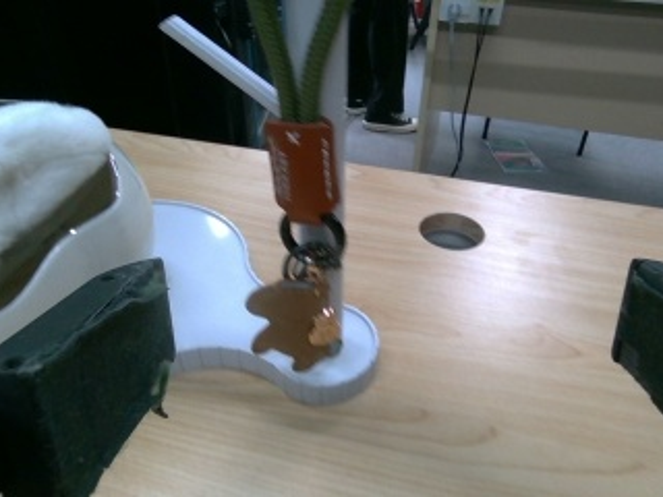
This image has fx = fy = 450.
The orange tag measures 2.1 cm across.
